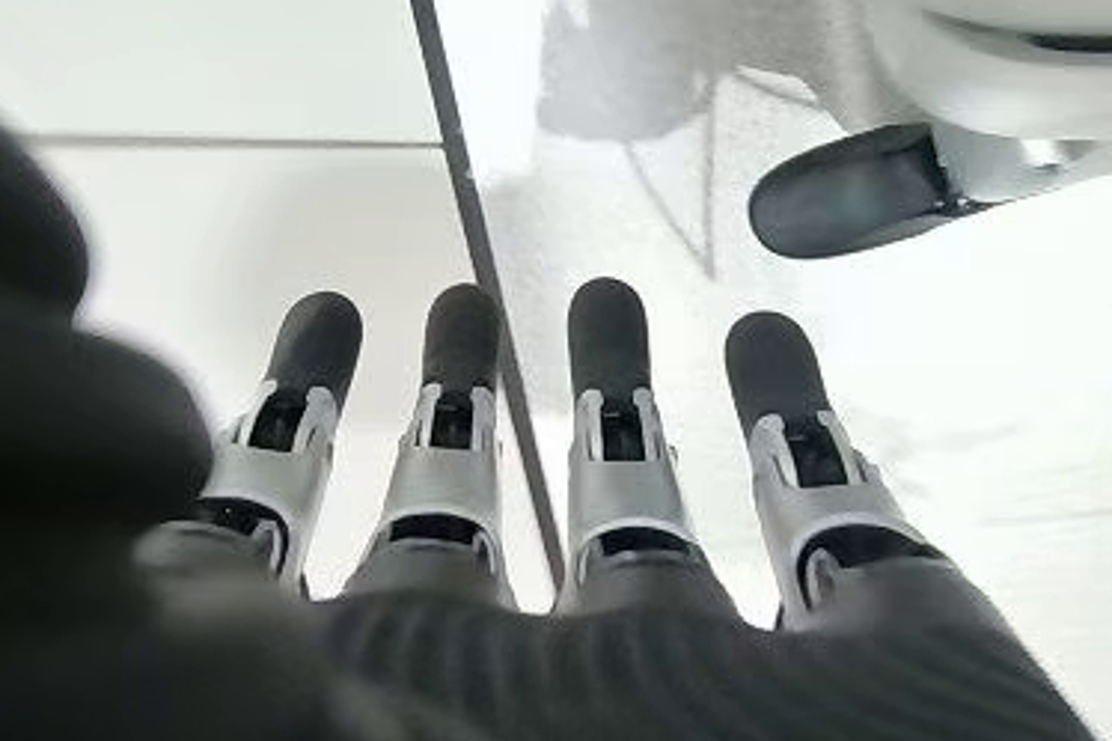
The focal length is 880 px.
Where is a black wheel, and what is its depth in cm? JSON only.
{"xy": [860, 191], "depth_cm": 49.3}
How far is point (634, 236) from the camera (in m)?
0.575
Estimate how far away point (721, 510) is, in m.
0.584
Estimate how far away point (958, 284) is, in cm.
52.3
